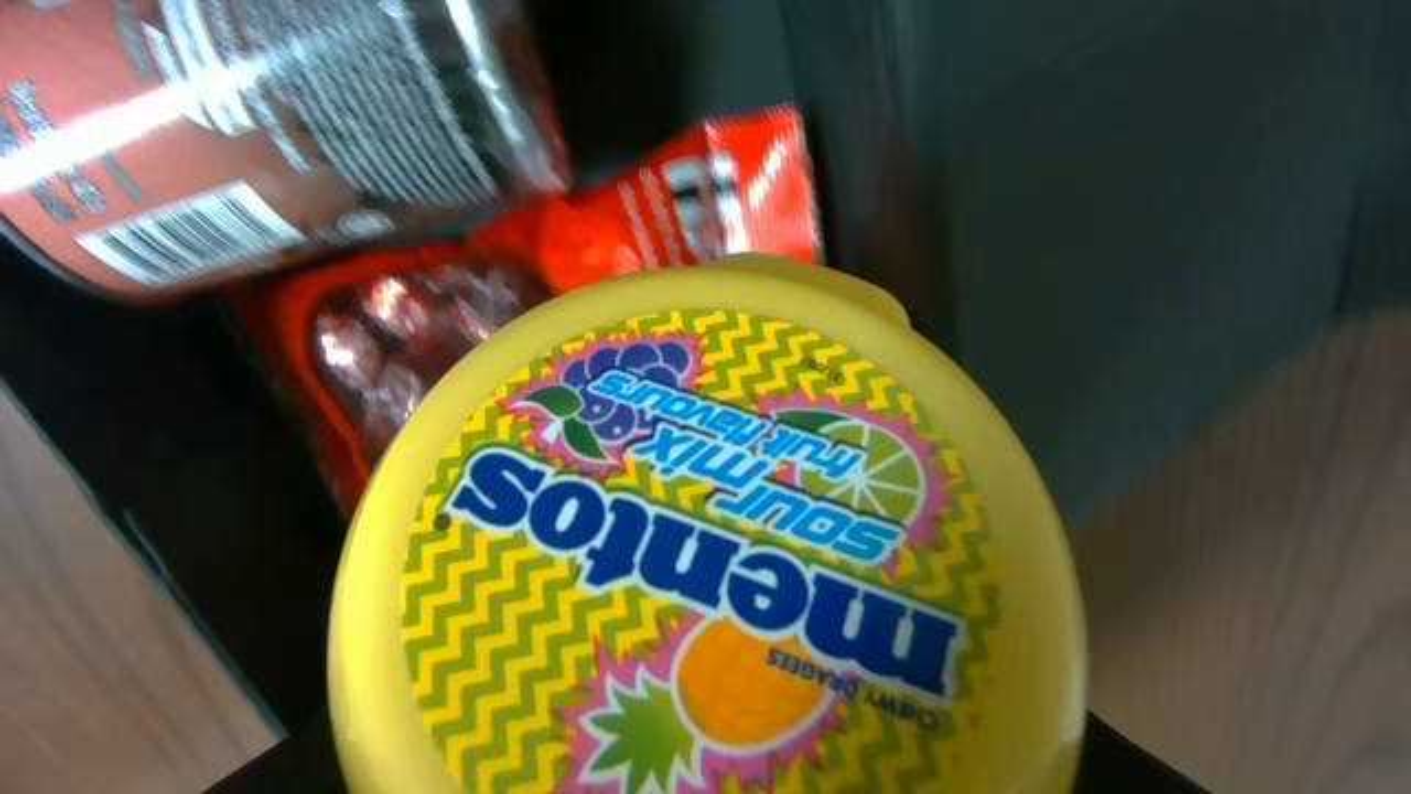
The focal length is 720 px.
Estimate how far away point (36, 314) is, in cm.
14.8
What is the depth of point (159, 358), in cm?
17.7
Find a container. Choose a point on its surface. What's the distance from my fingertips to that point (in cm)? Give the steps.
Where the fingertips would meet: at (697, 656), depth ≈ 9.5 cm
Container: at (708, 583), depth ≈ 6.2 cm
Ahead = object depth - fingertip depth = 6.2 - 9.5 = -3.3 cm
Right of the fingertips ≈ 0.1 cm
Down from the fingertips ≈ -1.9 cm
Distance = √(ahead² + right² + down²) = √((-3.3)² + 0.1² + (-1.9)²) = 3.8 cm
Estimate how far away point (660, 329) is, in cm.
7.6
